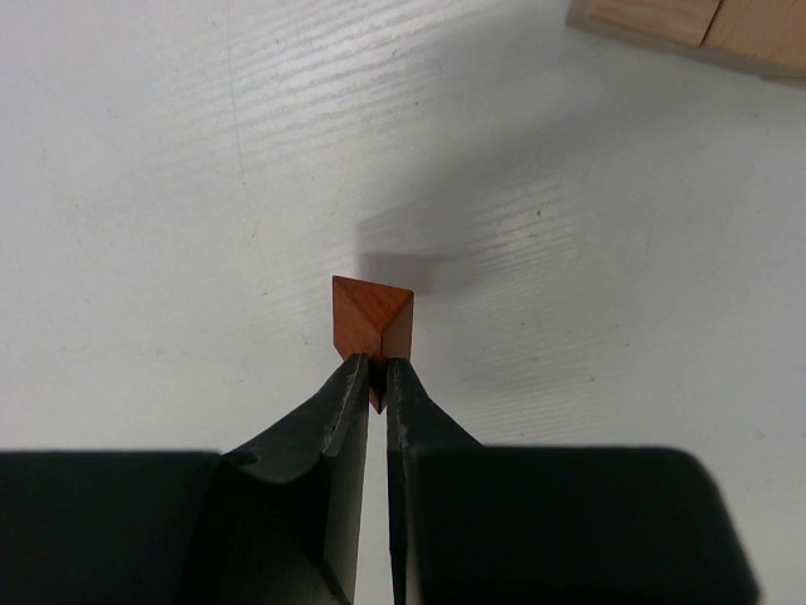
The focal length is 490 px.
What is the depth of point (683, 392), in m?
0.199
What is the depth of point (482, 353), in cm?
20.0
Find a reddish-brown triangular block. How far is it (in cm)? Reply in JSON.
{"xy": [373, 314], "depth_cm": 14.4}
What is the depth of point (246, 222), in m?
0.185
